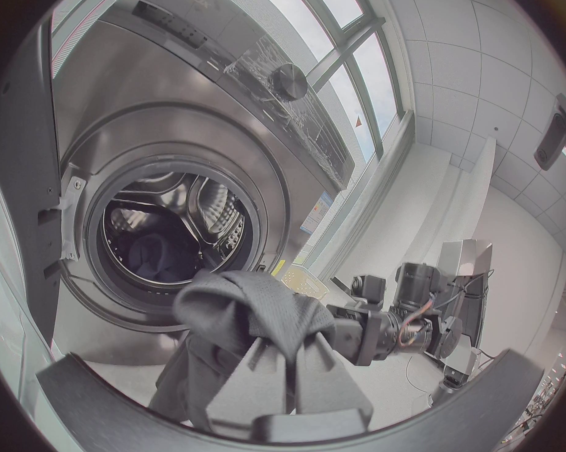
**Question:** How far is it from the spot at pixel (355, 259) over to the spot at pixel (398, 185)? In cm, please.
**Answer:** Close to 135 centimeters.

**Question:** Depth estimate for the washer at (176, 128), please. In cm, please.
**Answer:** I'd estimate 16 centimeters.

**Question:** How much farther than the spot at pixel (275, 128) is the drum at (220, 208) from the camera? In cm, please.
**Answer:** My estimate is 34 centimeters.

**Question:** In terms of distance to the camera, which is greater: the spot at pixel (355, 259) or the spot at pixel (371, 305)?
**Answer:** The spot at pixel (355, 259) is deeper.

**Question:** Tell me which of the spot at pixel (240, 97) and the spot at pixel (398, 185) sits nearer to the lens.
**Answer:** The spot at pixel (240, 97).

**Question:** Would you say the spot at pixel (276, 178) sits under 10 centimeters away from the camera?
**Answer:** No

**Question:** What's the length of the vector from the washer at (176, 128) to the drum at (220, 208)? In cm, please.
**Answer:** Best guess: 42 centimeters.

